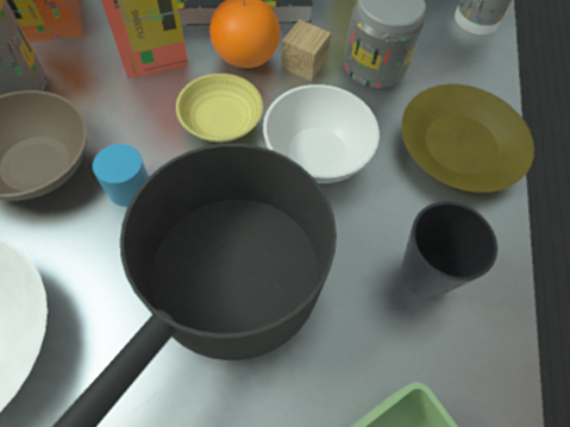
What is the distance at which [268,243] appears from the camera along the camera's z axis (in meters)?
0.478

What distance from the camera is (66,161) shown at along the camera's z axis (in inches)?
20.16

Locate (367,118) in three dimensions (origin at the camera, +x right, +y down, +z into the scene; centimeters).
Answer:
(9.0, -10.4, 51.5)

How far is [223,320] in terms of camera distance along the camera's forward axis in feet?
1.445

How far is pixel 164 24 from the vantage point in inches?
20.73

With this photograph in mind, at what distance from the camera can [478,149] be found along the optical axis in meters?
0.544

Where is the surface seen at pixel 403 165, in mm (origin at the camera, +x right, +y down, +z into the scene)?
(135, -54, 533)

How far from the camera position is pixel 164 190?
0.430 m

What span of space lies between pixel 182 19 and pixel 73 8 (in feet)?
0.418

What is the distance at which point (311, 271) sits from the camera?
466 mm

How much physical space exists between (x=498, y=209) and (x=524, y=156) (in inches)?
2.83

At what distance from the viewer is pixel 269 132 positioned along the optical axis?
0.507 m

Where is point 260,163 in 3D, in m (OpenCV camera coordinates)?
(-0.023, -0.046, 0.439)

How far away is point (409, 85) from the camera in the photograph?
59.1 cm
